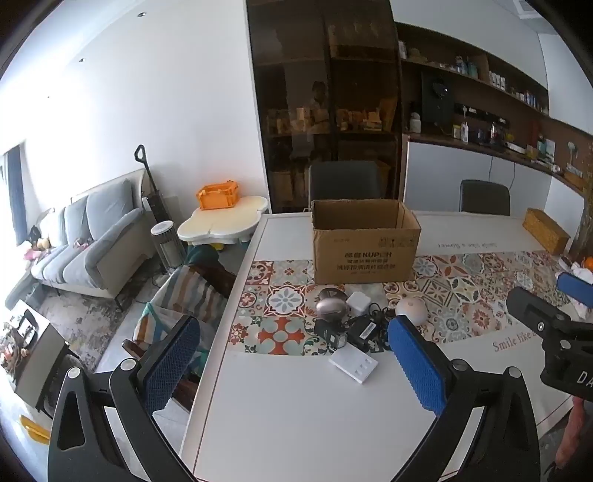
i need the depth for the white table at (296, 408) 0.299 m.
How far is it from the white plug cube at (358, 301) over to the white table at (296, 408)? 0.236 m.
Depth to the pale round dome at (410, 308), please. 0.395 m.
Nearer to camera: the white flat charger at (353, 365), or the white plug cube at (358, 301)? The white flat charger.
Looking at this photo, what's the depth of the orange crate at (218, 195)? 1.533 m.
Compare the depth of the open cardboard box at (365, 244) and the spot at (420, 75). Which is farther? The spot at (420, 75).
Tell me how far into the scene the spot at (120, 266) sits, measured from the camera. 1.410 m.
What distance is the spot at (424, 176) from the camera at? 1.110 m.
